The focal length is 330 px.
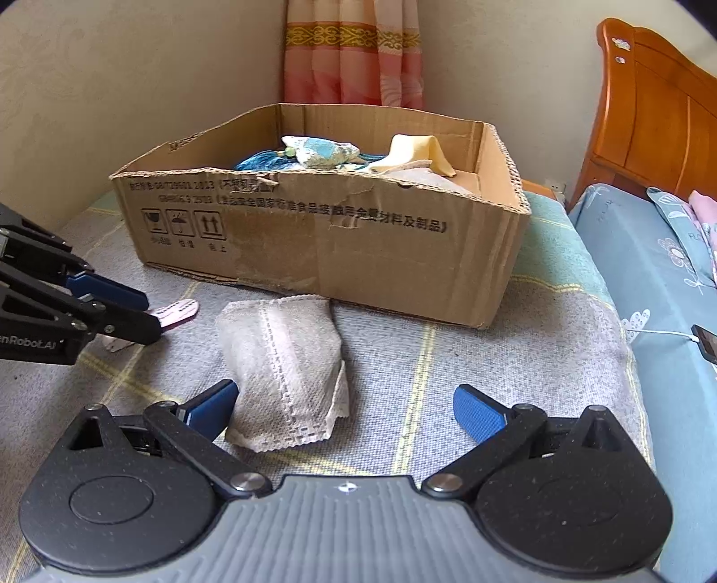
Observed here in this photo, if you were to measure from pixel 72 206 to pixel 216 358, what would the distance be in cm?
34.7

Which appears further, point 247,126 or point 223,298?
point 247,126

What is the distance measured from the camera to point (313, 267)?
179 mm

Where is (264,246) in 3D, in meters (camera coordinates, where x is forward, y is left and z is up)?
(0.178, 0.046, 0.034)

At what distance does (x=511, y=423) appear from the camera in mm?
78

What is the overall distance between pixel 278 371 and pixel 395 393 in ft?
0.188

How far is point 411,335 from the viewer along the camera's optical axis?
0.601 ft

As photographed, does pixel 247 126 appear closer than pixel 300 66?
Yes

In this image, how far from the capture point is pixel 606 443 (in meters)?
0.065

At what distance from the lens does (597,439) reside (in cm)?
6.9

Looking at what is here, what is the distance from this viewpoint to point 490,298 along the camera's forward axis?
158 millimetres

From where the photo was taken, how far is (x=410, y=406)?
0.152 metres

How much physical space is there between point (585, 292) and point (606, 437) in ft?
0.598

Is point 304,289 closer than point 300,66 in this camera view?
Yes

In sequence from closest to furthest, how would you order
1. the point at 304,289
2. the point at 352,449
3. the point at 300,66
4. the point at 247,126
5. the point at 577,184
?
the point at 352,449 → the point at 304,289 → the point at 247,126 → the point at 300,66 → the point at 577,184

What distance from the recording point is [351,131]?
13.72 inches

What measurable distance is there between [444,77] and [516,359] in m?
1.116

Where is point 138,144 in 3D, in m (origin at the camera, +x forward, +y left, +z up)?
(0.379, 0.310, 0.241)

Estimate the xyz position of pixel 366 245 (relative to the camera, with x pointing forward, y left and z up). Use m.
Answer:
(0.159, -0.009, 0.030)

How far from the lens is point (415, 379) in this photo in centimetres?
16.3

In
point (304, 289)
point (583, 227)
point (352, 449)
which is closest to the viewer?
point (352, 449)

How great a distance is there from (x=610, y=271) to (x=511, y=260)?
0.754 m

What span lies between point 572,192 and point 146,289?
1353mm
